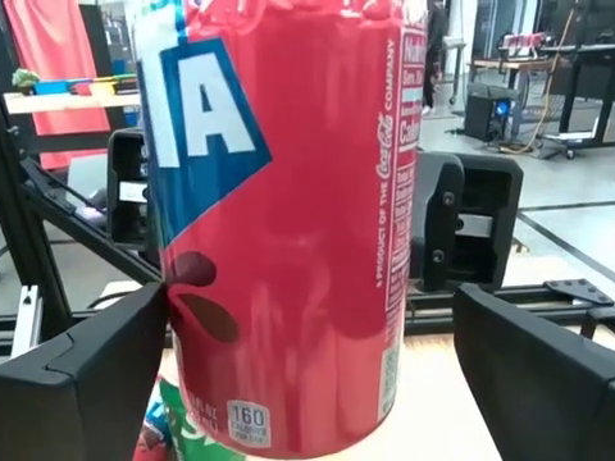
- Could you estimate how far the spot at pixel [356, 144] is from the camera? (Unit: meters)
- 0.080 m
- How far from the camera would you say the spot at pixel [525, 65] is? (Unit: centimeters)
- 418.1 cm
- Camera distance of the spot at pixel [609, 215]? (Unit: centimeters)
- 283.7 cm
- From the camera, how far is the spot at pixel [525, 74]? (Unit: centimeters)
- 419.9 cm
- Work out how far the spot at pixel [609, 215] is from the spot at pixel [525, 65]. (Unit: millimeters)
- 2028 mm
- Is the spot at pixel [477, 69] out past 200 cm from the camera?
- yes
